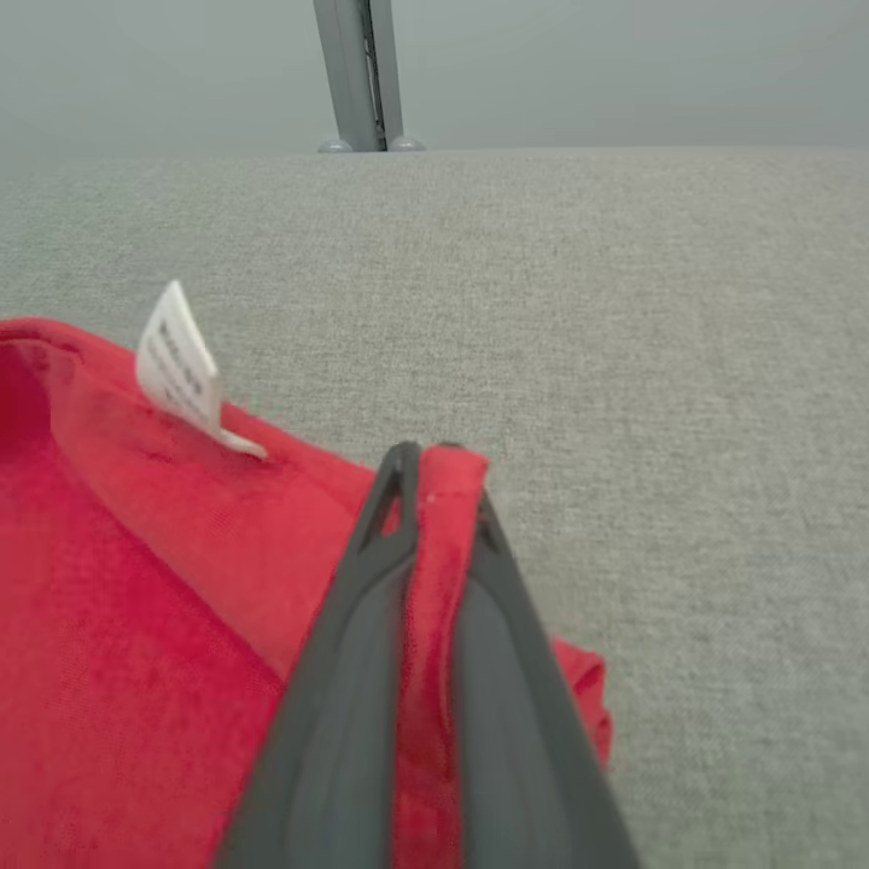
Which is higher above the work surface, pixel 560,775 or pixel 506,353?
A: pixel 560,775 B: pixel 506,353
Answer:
A
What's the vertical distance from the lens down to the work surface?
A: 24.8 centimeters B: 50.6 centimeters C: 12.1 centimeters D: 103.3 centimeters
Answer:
C
